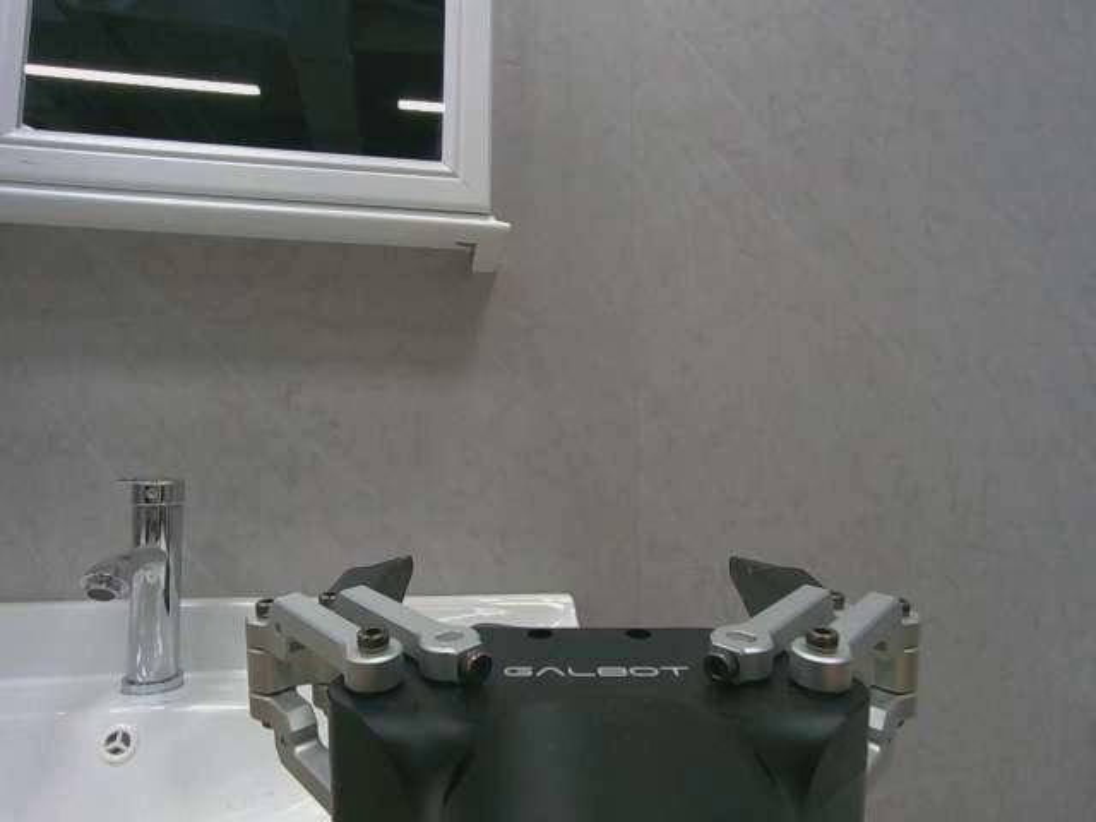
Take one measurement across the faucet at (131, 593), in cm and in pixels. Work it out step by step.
True size ≈ 19.0 cm
Edge pixels: (131, 692), (133, 480)
Size in pixels = √((133 - 131)² + (692 - 480)²) = 212 px
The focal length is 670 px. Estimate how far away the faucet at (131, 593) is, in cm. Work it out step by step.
Depth = focal length · true size / size in pixels = 670 · 19.0 / 212 = 60.0 cm
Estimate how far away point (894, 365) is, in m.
0.815
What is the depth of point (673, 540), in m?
0.754
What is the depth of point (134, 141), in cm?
60.3
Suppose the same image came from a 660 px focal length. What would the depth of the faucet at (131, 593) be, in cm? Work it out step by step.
Depth = focal length · true size / size in pixels = 660 · 19.0 / 212 = 59.2 cm
